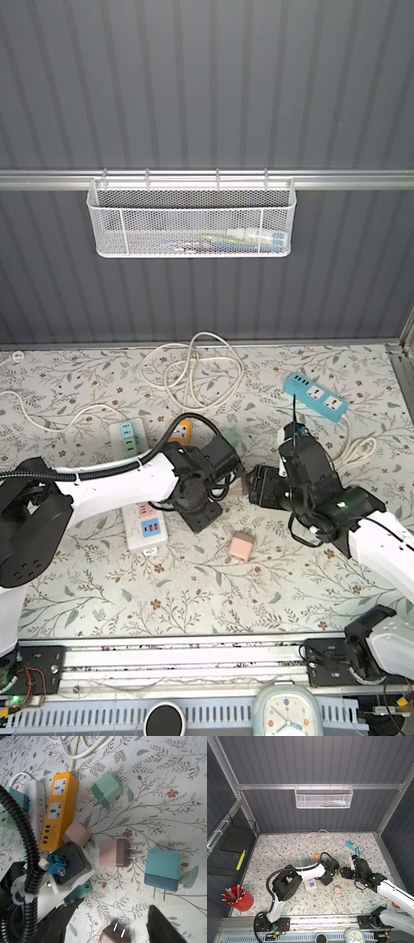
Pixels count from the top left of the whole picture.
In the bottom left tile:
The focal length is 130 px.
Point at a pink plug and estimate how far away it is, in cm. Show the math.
Position in the image: (114, 942)
Opposite edges: (99, 939), (130, 939)
Apparent span = 130 − 99 = 31 px
True span ≈ 4.6 cm
Depth = focal length × true span ÷ apparent span = 130 × 4.6 ÷ 31 = 19.3 cm
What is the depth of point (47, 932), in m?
0.07
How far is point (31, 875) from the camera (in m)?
0.10
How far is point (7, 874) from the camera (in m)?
0.17
